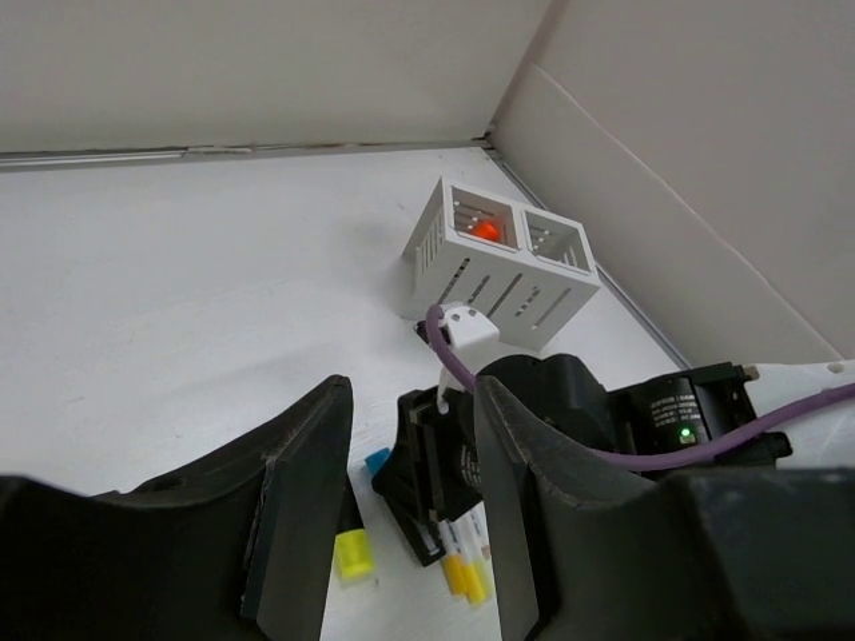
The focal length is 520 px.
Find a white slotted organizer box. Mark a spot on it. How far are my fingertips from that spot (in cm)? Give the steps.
Where the fingertips would meet: pixel (410, 385), depth ~ 14.9 cm
White slotted organizer box: pixel (529, 279), depth ~ 56.2 cm
Forward = object depth - fingertip depth = 56.2 - 14.9 = 41.3 cm
Right of the fingertips ~ 11.1 cm
Down from the fingertips ~ -6.8 cm
Straight-line distance = sqrt(forward**2 + right**2 + down**2) = sqrt(41.3**2 + 11.1**2 + (-6.8)**2) = 43.3 cm
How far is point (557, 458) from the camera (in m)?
0.085
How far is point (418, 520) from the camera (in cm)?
42.3
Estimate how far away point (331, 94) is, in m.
0.717
